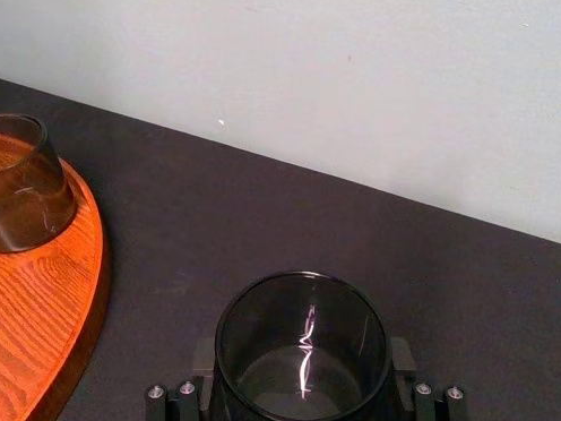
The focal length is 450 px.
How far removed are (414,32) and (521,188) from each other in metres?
0.129

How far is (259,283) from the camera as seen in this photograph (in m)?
0.189

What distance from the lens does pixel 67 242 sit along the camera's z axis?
0.949 feet

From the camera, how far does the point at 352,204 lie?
1.075 feet

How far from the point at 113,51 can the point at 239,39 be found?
13.1 centimetres

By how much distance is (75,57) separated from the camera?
416 millimetres

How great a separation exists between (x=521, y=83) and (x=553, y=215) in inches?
3.90

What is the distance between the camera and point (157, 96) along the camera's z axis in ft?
1.306

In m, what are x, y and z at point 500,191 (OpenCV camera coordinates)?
(0.155, -0.013, 0.310)

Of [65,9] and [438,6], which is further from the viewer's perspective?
[65,9]

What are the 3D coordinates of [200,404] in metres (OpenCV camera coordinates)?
(-0.027, 0.066, 0.149)

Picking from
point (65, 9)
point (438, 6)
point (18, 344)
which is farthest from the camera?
point (65, 9)

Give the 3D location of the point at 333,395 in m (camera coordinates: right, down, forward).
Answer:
(0.024, 0.085, 0.201)

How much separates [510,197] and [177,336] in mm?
241

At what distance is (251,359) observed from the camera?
0.206 metres

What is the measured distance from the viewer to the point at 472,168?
1.013 feet

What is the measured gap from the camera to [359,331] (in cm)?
18.9

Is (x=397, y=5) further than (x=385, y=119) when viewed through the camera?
No

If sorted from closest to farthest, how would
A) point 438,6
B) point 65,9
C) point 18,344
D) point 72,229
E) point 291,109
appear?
point 18,344 < point 438,6 < point 72,229 < point 291,109 < point 65,9

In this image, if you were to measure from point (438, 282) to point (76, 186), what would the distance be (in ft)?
0.846

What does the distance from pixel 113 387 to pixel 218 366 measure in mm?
88

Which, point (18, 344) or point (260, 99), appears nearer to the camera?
point (18, 344)

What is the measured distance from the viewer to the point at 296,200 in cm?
33.0
